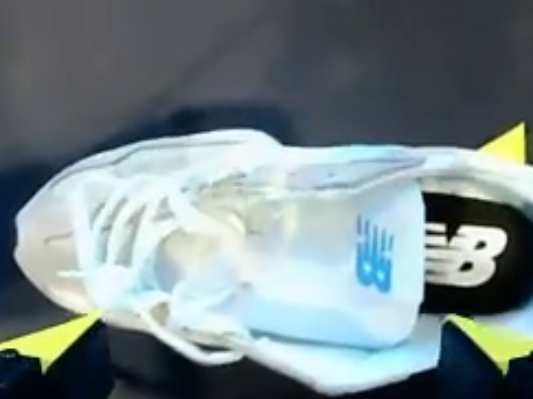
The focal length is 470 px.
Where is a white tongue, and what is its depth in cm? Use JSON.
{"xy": [327, 270], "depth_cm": 16.2}
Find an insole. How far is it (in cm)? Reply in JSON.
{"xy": [483, 242], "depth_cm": 20.6}
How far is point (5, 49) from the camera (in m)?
0.29
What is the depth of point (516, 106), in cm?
25.2
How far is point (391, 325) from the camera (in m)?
0.15
